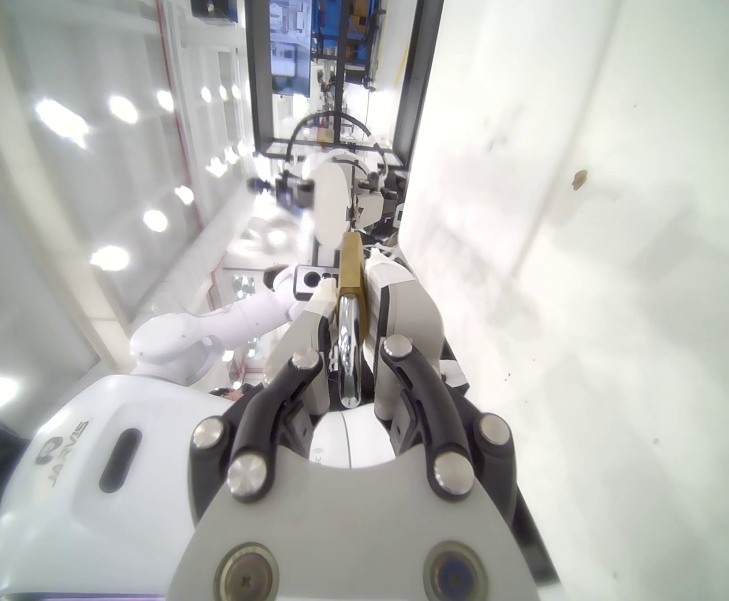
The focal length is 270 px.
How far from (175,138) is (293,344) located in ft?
17.51

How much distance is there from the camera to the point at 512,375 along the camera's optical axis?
0.861ft

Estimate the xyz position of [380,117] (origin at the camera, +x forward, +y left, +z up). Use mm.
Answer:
(3638, -282, 2306)

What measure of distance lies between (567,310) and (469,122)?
27.4 centimetres

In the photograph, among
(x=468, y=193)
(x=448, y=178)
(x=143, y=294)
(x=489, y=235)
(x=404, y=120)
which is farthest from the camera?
(x=143, y=294)

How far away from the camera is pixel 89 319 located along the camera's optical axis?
331.7cm

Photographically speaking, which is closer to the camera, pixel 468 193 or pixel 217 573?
pixel 217 573

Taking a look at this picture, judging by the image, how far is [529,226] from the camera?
24.6 cm

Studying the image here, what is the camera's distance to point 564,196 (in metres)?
0.21

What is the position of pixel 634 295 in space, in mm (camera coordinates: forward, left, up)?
(158, -168, -4)

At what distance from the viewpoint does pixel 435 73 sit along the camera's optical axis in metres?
0.46

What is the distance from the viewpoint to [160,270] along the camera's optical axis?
4141 millimetres

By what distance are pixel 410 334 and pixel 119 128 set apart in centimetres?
469.6

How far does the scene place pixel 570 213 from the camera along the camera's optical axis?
0.670ft

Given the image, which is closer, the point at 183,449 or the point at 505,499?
the point at 505,499

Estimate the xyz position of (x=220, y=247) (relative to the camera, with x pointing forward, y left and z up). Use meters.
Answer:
(4.602, 2.345, 0.693)

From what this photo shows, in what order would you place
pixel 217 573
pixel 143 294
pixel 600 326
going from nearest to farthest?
pixel 217 573 < pixel 600 326 < pixel 143 294

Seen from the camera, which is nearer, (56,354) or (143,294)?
(56,354)

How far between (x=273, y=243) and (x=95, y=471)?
202.96 inches

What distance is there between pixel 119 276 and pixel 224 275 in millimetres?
1459

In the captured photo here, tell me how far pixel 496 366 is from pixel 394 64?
3.77 metres

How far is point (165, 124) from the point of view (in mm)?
3817

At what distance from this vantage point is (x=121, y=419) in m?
0.31
